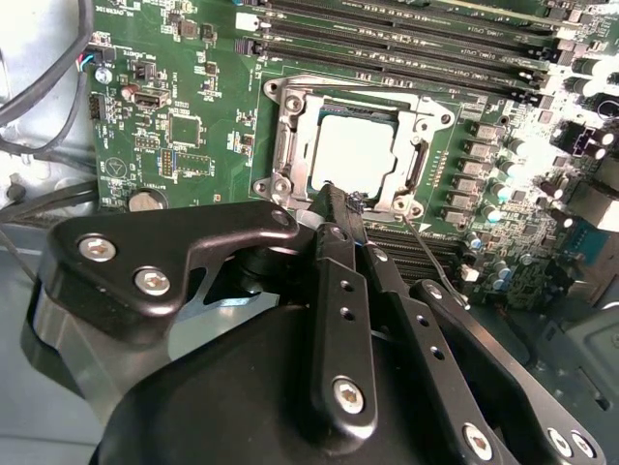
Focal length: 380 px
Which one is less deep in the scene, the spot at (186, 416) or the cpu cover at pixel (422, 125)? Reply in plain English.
I'd say the spot at (186, 416).
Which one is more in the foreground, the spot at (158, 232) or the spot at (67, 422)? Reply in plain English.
I'd say the spot at (158, 232).
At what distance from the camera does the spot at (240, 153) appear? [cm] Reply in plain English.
Roughly 22 cm from the viewpoint.
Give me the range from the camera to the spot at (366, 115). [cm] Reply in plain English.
That's 20 cm.
